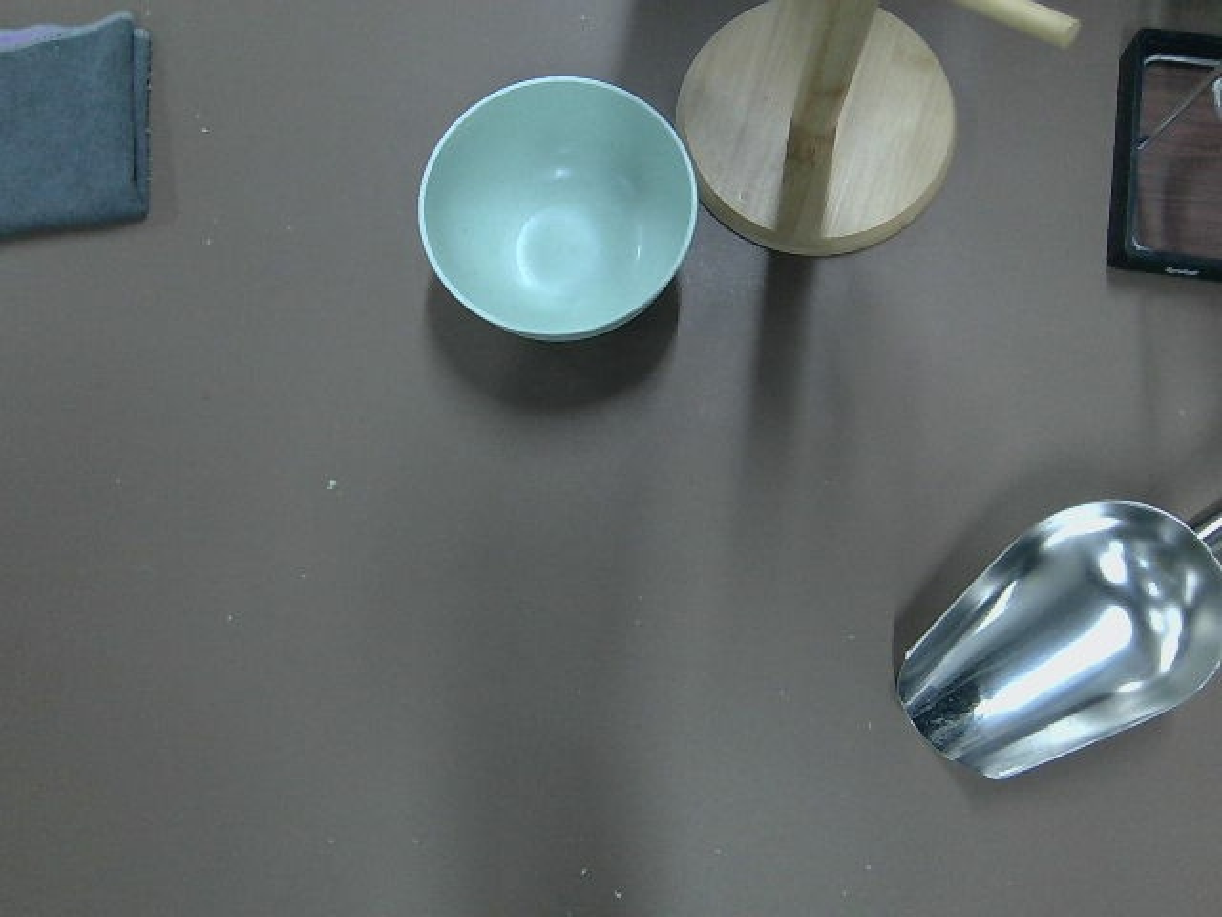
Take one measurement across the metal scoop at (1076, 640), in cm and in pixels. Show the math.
Real size: about 9.9 cm
Opposite edges: (1028, 528), (1116, 733)
Size in the image = sqrt((1116 - 1028)^2 + (733 - 528)^2) = 223 px
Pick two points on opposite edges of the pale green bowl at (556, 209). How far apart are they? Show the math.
Real size: about 13.4 cm
Opposite edges: (419, 209), (697, 209)
Size in the image = 697 - 419 = 278 px
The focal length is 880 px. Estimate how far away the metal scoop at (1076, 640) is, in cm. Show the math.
Distance = focal length * real size / size in the image = 880 * 9.9 / 223 = 39.1 cm
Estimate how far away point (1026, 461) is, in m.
0.445
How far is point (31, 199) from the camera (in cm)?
48.8
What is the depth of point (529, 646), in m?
0.439
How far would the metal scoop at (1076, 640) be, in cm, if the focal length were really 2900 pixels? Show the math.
Distance = focal length * real size / size in the image = 2900 * 9.9 / 223 = 128.7 cm
